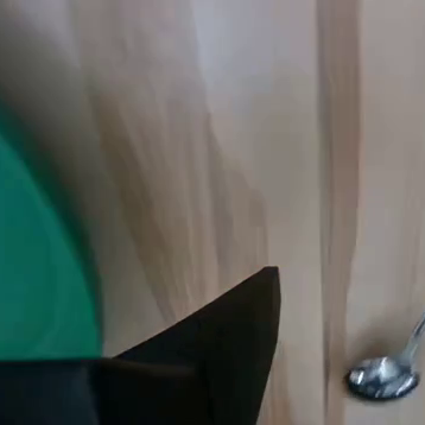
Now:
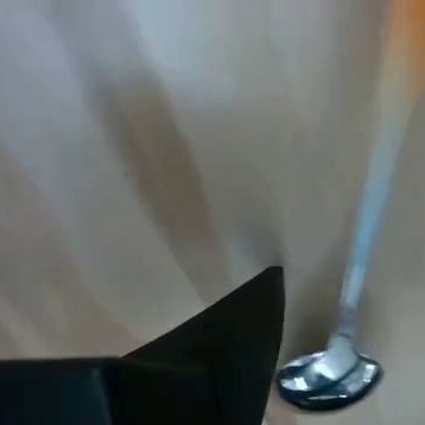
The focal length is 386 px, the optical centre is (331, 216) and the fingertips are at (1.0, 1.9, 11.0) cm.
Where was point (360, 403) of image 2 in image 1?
[397, 400]
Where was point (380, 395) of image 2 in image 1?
[411, 398]
